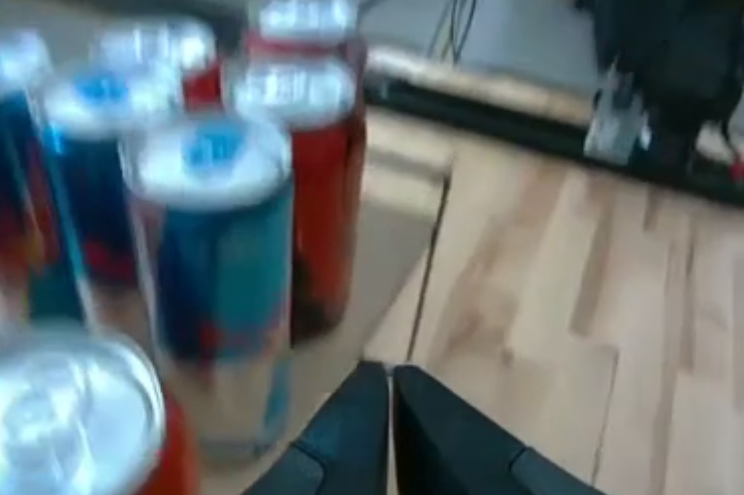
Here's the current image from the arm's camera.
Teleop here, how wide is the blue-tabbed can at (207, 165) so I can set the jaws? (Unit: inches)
Approximately 1.9 in.
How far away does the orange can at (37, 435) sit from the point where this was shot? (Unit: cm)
The camera is 13.4 cm from the orange can at (37, 435).
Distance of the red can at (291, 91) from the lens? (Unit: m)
The depth is 0.260 m.
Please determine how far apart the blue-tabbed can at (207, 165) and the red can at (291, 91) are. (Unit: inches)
Just about 3.1 in.
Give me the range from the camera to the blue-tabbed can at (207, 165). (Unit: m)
It's roughly 0.196 m from the lens.
